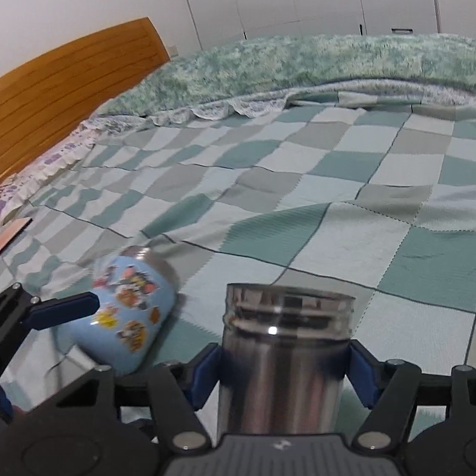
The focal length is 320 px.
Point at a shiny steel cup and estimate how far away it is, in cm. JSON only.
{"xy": [282, 349], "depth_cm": 11.1}
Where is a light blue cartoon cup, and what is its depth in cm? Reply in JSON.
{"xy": [130, 306], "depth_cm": 25.9}
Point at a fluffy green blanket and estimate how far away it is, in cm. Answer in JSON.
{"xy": [368, 65], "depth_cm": 63.1}
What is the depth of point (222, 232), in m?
0.402
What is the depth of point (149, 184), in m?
0.576
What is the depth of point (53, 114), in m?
1.120
